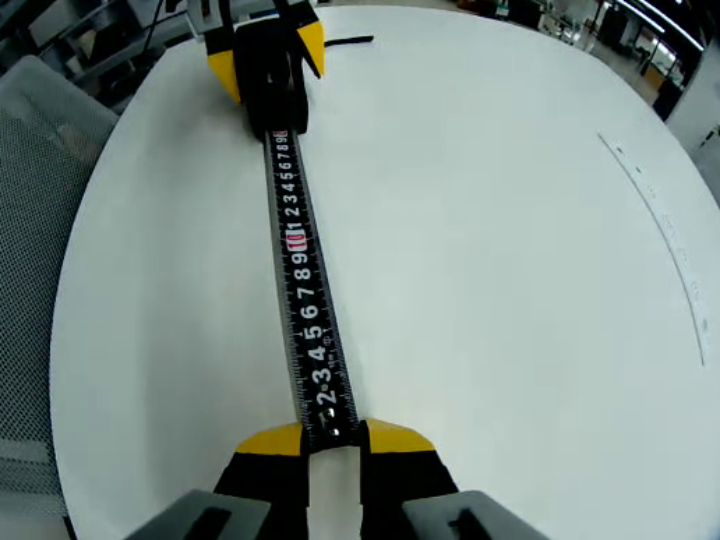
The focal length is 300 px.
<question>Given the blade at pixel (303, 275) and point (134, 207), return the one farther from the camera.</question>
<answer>point (134, 207)</answer>
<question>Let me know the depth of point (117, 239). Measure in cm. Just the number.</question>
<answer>16.1</answer>
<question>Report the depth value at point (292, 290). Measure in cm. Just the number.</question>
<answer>13.7</answer>
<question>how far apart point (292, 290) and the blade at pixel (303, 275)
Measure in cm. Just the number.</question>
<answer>1.0</answer>
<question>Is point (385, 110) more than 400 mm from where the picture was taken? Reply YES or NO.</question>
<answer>NO</answer>
